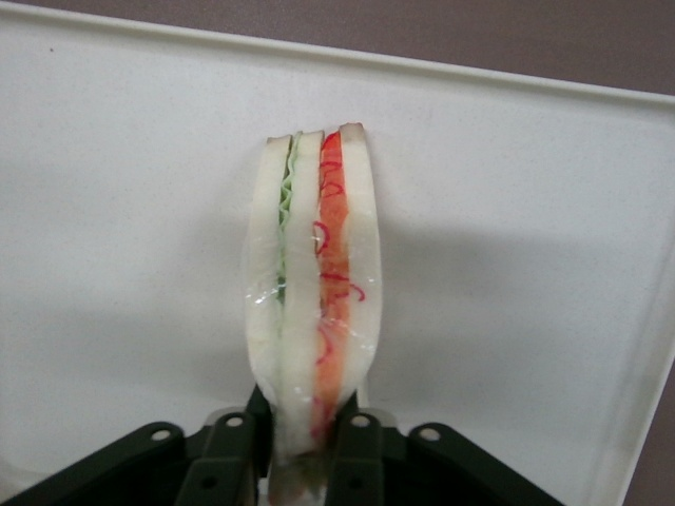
Relative to the camera, the sandwich at pixel column 314, row 306 sits at a depth of 14 centimeters.
The actual distance between the spot at column 406, row 463 and the sandwich at pixel column 314, row 306 is close to 5 centimeters.
Measured point to point, the spot at column 296, row 257 and the spot at column 556, row 404 are 19 centimeters apart.
Between the spot at column 515, row 441 and the spot at column 296, row 257, the lens is nearest to the spot at column 296, row 257.
Looking at the spot at column 339, row 256 and the spot at column 406, row 463, the one further back is the spot at column 339, row 256.
The spot at column 556, row 404 sits 23 centimeters from the camera.
The spot at column 242, row 419 has a depth from the camera of 12 centimeters.
